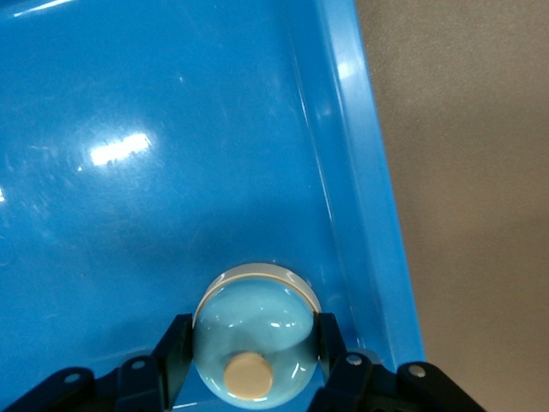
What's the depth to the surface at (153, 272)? 6.7 inches
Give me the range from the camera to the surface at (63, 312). 7.0 inches
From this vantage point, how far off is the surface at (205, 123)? 6.2 inches
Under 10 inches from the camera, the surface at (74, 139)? yes
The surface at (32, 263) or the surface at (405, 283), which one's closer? the surface at (405, 283)
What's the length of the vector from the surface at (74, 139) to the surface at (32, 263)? 2.8 inches
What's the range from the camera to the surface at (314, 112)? 5.8 inches
